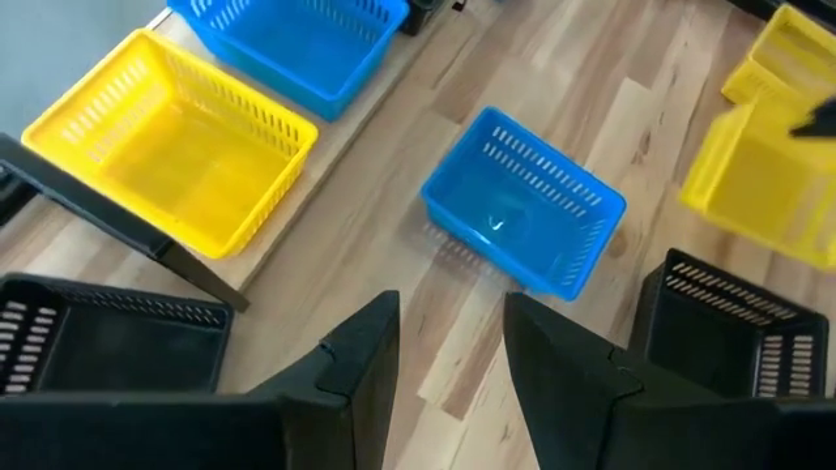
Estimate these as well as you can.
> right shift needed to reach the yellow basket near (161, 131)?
Nope
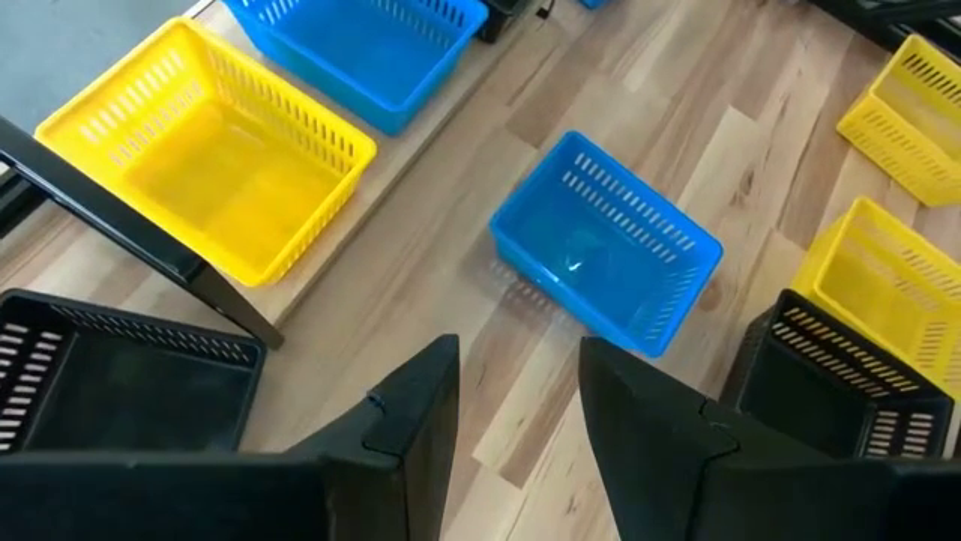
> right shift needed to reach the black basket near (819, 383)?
Yep
